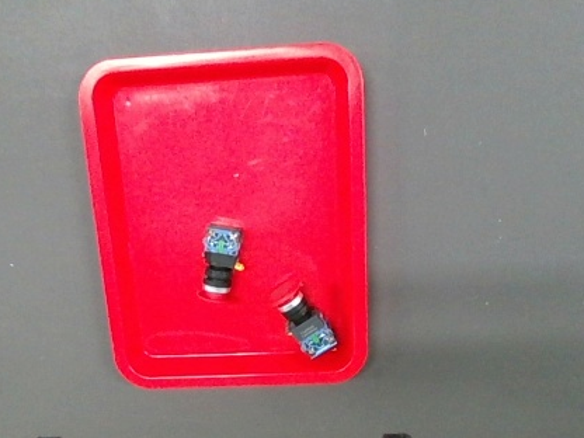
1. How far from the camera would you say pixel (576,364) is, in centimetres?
around 57.8 cm
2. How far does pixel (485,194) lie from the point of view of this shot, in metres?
around 0.551 m
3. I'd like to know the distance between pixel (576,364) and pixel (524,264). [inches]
around 5.0 in
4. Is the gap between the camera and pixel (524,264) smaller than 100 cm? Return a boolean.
true
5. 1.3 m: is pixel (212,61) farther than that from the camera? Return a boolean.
false
